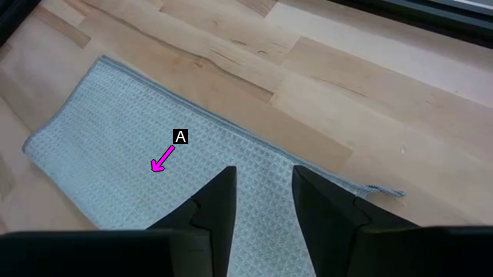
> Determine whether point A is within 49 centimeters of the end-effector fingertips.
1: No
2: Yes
2
